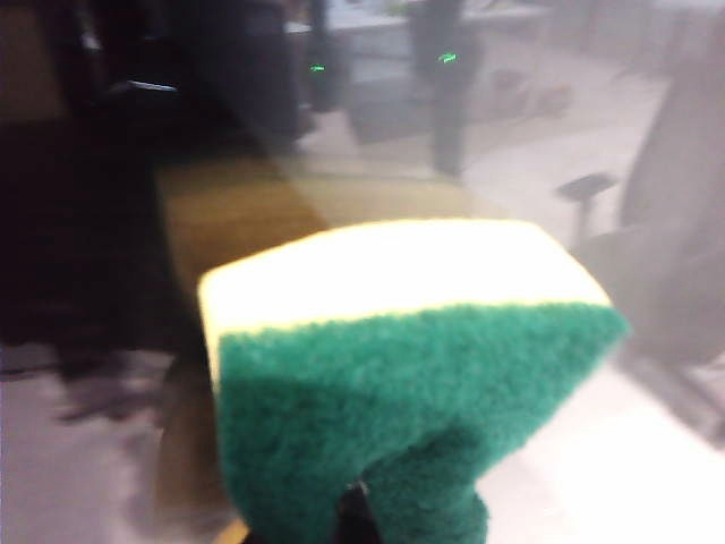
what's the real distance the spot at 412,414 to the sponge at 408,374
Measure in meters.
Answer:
0.007
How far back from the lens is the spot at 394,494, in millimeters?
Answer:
102
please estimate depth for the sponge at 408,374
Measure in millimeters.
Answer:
89
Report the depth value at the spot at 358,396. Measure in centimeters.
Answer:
8.5
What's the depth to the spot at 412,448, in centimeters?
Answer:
9.8
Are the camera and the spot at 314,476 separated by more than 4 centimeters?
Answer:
yes
